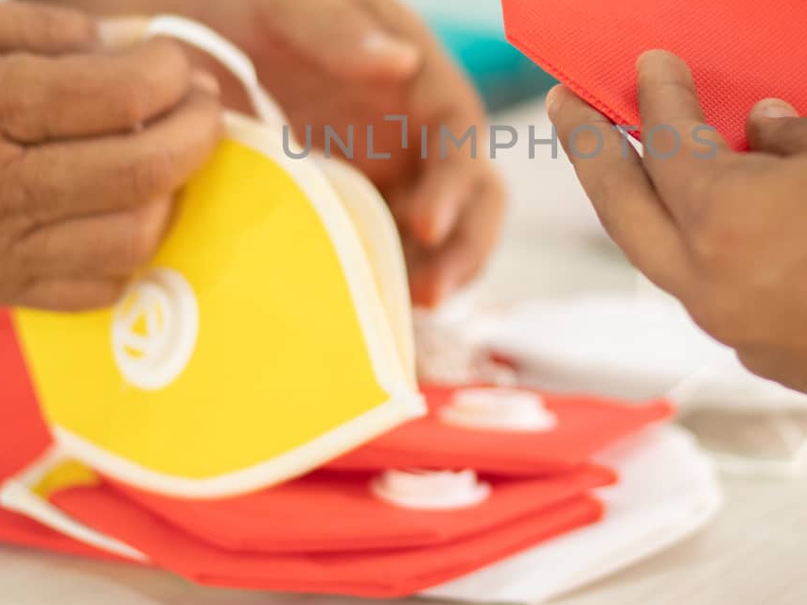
Width-wise, the white elastic ear loop @ column 223, row 59 comes in at 7 millimeters.
To grasp the yellow n95 mask @ column 236, row 324, the gripper must open about 109 millimeters.
The camera's distance to the stack of face mask @ column 284, row 414 comes out to 629 millimeters.
The camera's distance to the white elastic ear loop @ column 223, row 59 comes out to 701 millimeters.
In this image, the depth of the yellow n95 mask @ column 236, row 324 is roughly 641 millimeters.
